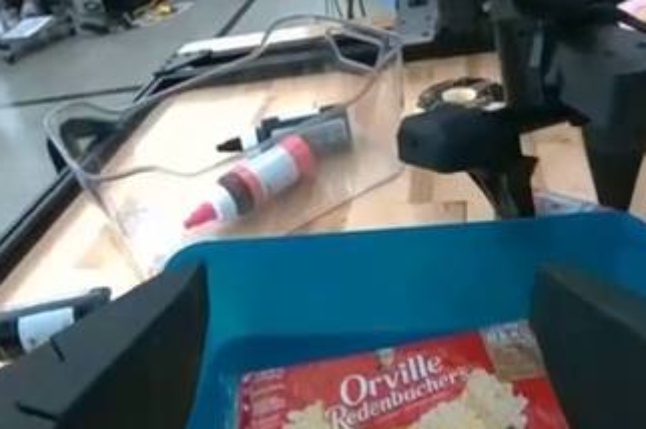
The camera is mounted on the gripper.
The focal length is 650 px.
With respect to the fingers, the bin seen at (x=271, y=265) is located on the left.
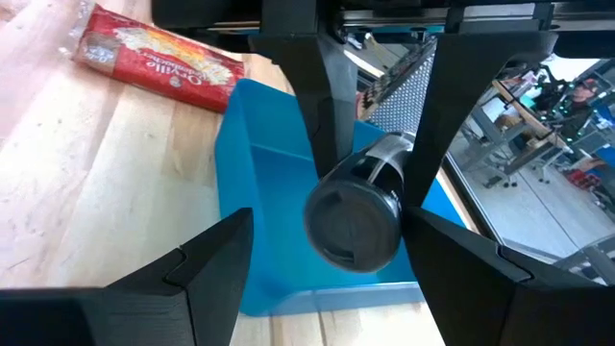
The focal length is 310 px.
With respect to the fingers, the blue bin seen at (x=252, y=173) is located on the left.
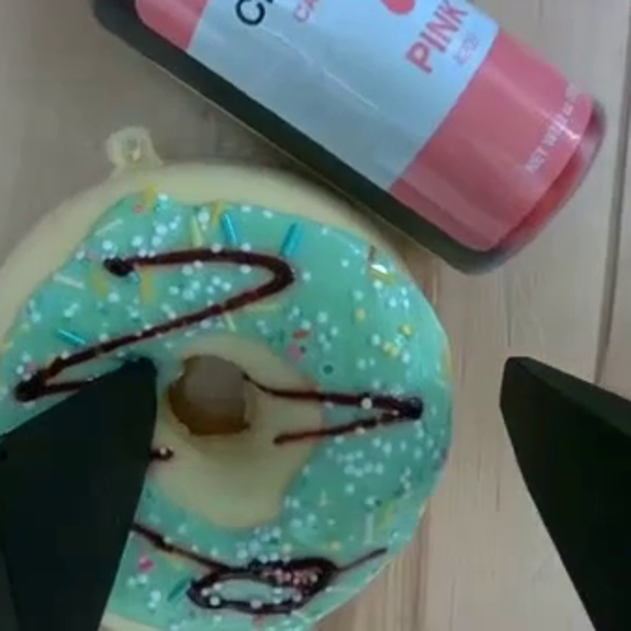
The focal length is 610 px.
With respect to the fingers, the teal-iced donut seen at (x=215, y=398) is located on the left.
